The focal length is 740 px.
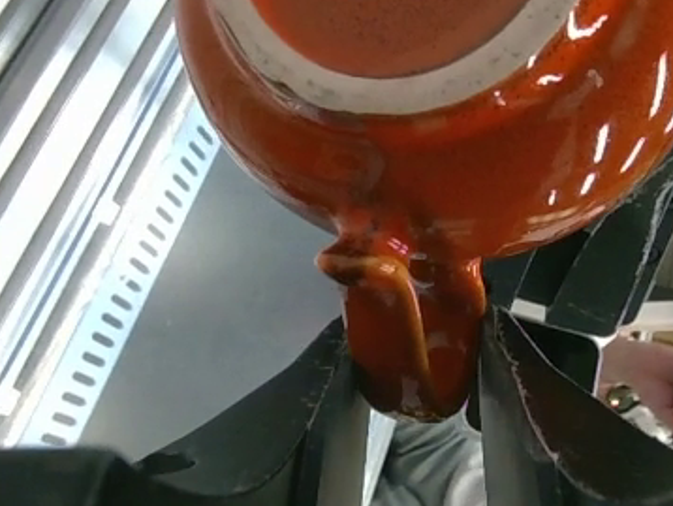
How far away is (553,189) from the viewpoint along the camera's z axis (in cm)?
9.5

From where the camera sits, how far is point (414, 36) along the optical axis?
86 millimetres

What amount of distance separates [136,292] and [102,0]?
0.515 feet

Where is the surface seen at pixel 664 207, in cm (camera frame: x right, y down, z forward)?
(9.4, -1.3, 20.0)

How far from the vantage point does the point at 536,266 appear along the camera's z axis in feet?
0.66

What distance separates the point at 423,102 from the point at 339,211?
2.1cm

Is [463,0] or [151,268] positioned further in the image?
[151,268]

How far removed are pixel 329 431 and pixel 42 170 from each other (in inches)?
11.93

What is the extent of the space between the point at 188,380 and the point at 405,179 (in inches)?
16.52

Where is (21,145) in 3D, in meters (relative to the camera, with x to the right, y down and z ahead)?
(-0.143, -0.049, 0.351)

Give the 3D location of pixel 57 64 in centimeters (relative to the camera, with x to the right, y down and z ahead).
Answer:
(-12.9, -8.7, 35.2)

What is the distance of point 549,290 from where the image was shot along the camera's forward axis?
20.7cm

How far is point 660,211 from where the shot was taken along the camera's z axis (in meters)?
0.20

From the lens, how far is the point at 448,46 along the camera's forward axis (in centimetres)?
8.4

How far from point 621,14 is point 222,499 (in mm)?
72

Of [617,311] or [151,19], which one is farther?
[151,19]

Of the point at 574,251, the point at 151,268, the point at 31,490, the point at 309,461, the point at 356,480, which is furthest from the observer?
the point at 151,268

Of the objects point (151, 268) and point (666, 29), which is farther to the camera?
point (151, 268)

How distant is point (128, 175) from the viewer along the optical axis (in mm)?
405

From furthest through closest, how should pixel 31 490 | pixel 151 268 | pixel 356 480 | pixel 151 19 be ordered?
1. pixel 151 268
2. pixel 151 19
3. pixel 356 480
4. pixel 31 490

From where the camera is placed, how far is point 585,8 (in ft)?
0.27

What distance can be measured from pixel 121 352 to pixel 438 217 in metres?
0.36

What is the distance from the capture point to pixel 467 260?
0.11m
